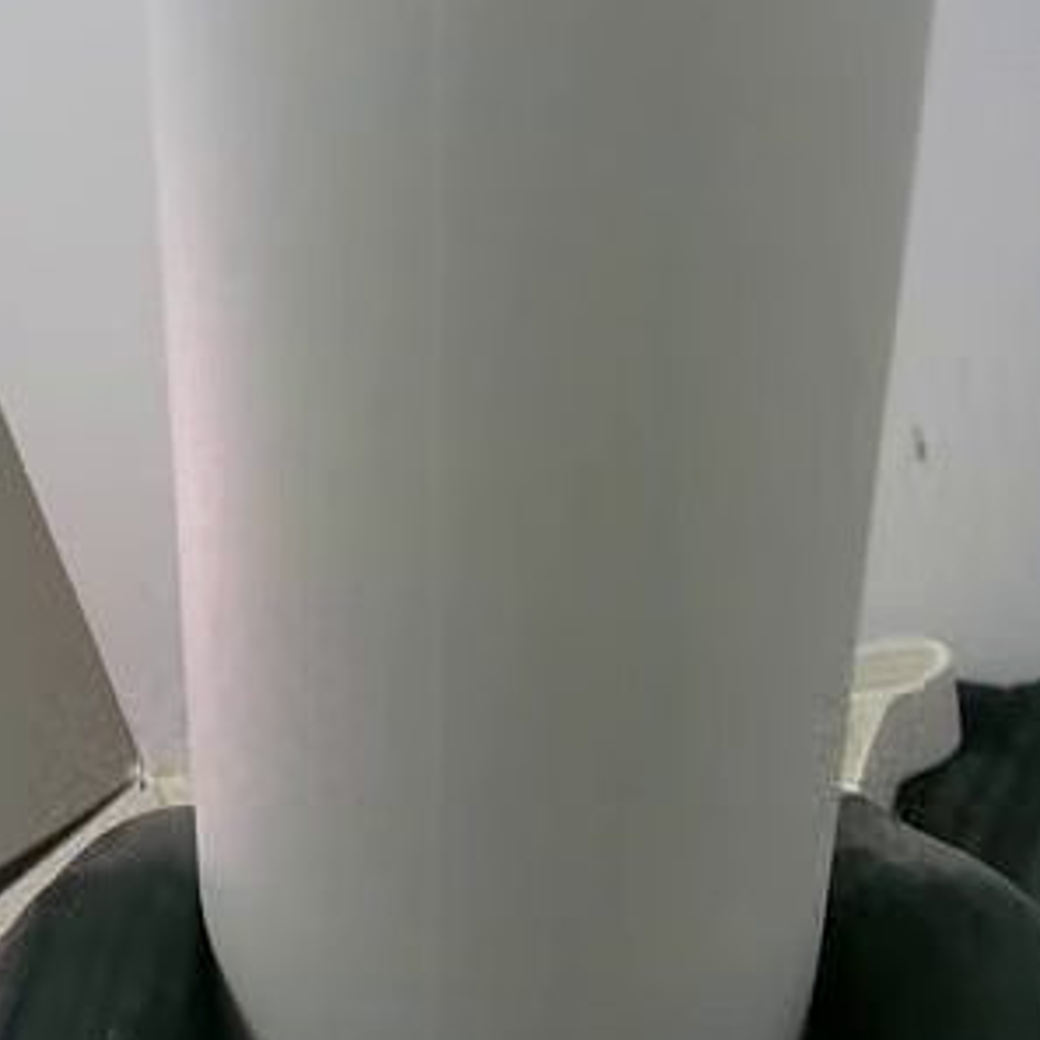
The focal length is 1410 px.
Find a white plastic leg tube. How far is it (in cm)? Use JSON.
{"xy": [541, 190], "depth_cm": 5.6}
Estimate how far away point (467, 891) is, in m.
0.063
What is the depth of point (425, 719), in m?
0.062
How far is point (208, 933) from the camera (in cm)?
7.4
